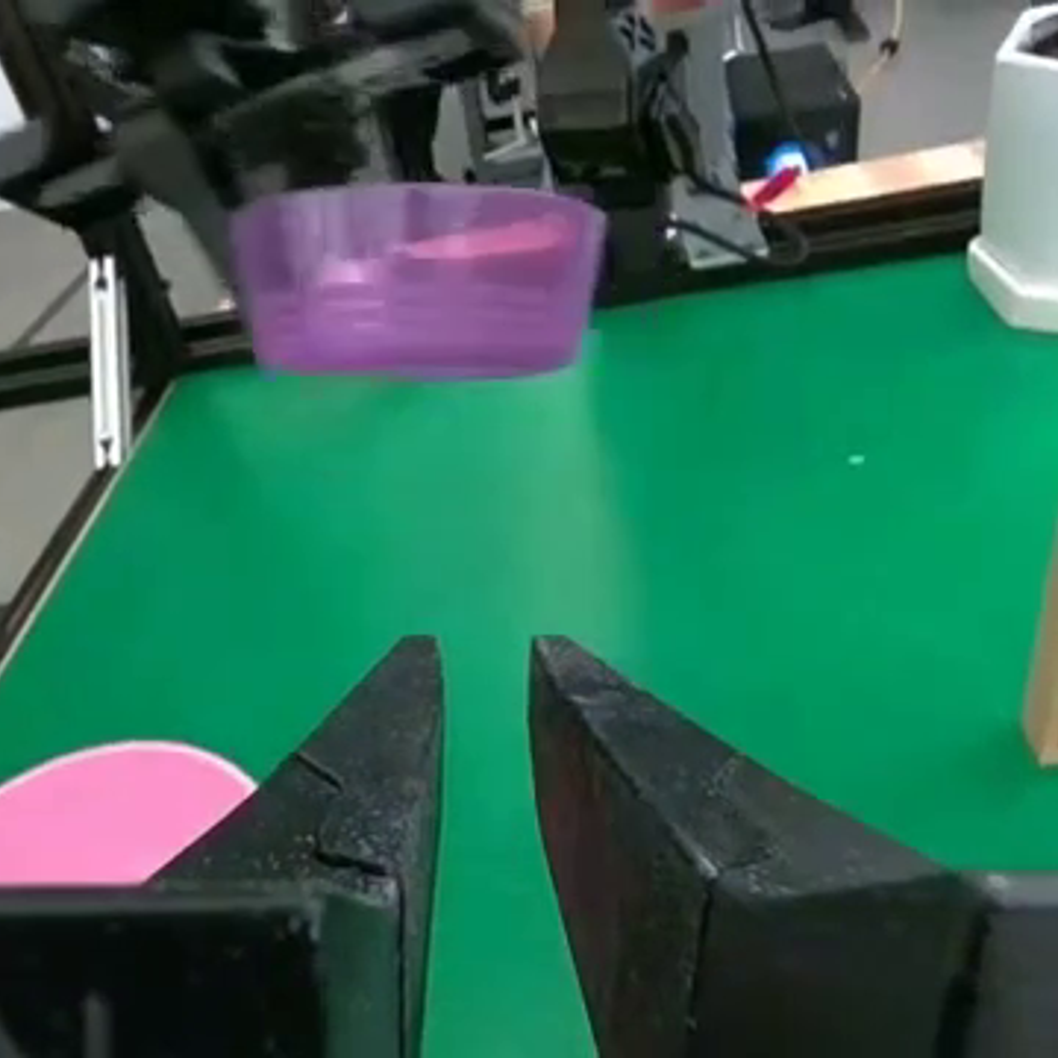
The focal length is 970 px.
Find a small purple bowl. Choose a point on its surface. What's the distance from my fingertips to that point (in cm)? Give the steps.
Where the fingertips would meet: at (498, 699), depth: about 10.9 cm
Small purple bowl: at (412, 280), depth: about 25.3 cm
Forward = object depth - fingertip depth = 25.3 - 10.9 = 14.4 cm
Right of the fingertips: about -0.8 cm
Down from the fingertips: about -8.5 cm
Distance = sqrt(forward^2 + right^2 + down^2) = sqrt(14.4^2 + (-0.8)^2 + (-8.5)^2) = 16.7 cm
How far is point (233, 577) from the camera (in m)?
0.535
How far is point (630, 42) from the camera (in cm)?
55.3
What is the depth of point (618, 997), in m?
0.079
